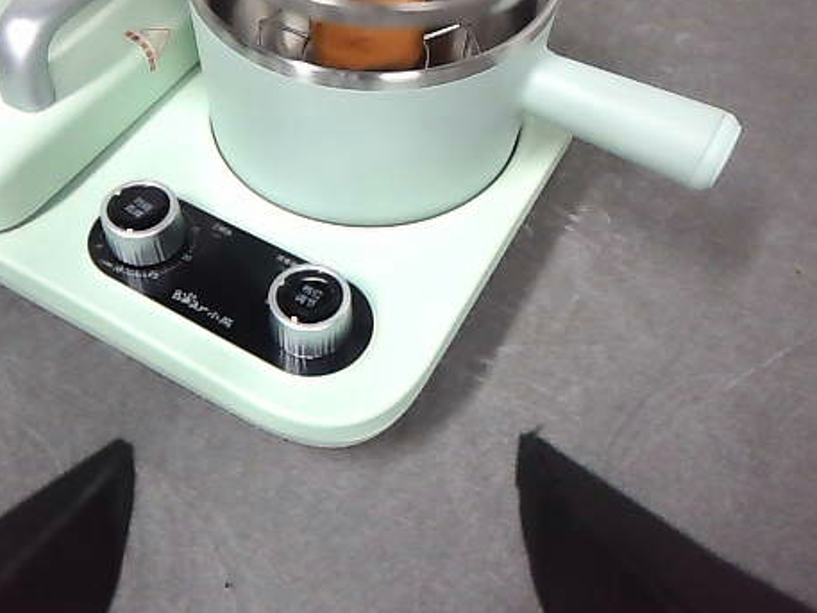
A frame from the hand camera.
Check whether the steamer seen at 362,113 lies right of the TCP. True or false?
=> true
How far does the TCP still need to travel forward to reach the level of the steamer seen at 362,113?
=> approximately 203 mm
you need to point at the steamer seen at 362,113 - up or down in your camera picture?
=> up
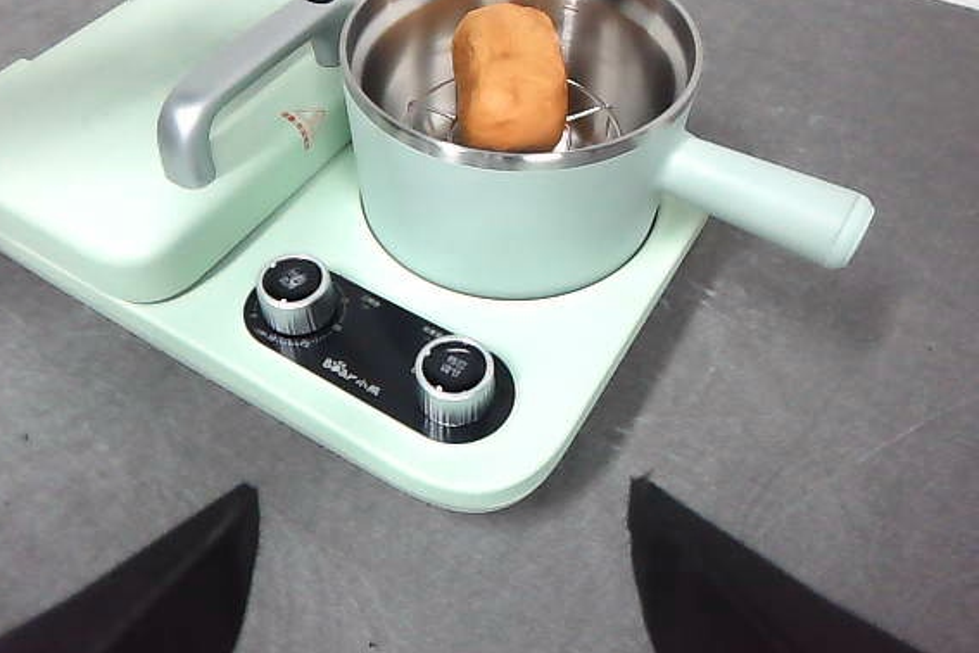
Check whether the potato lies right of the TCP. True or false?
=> true
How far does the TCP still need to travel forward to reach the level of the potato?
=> approximately 245 mm
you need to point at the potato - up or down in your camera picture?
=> up
